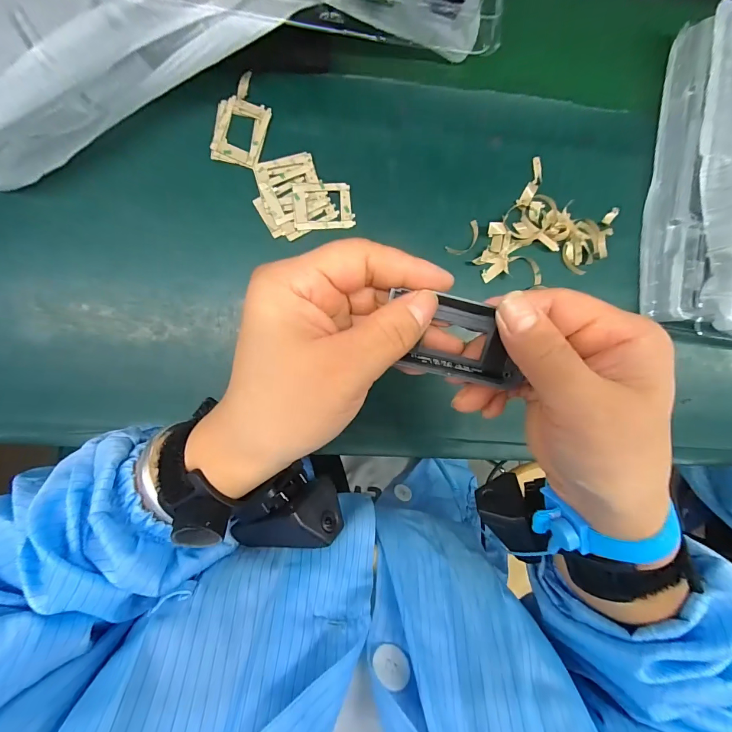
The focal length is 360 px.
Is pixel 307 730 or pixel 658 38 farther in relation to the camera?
pixel 658 38

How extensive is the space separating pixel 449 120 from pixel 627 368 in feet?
0.996

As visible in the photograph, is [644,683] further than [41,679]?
Yes

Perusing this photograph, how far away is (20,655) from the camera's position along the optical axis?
0.153 metres

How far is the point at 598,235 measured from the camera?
0.355 meters

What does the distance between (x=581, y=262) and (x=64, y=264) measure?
49.2 centimetres

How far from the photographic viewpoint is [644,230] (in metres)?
0.368

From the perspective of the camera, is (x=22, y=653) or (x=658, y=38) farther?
(x=658, y=38)

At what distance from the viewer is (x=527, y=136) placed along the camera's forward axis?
354 mm

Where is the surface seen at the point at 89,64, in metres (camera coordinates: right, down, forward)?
(-0.203, -0.222, 0.263)

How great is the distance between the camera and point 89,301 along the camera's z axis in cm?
32.2

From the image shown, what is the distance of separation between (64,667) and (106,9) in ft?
1.341

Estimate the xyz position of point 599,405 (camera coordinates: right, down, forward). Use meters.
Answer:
(0.094, 0.016, 0.144)

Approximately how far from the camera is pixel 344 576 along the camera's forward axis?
0.202 metres

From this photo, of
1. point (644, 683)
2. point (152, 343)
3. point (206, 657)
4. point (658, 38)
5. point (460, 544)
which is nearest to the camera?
point (206, 657)

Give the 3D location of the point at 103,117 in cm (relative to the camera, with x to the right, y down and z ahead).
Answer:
(-21.1, -20.0, 28.7)

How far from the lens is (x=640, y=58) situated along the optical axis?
360 millimetres

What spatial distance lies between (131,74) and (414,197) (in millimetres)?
250

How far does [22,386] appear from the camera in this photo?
32.1 cm

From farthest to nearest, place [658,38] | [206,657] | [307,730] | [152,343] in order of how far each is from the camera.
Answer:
[658,38] → [152,343] → [206,657] → [307,730]

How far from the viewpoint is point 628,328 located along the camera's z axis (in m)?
0.155

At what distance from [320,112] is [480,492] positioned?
351 millimetres

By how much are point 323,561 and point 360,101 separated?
0.378m
